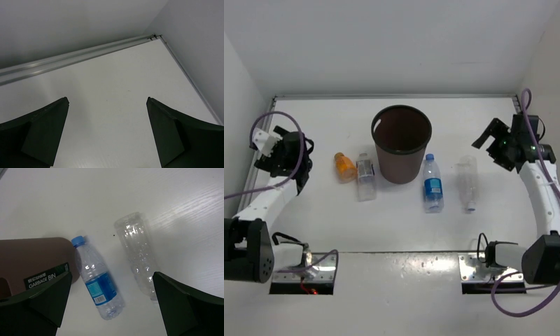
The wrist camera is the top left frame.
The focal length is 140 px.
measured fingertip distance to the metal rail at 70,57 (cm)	26
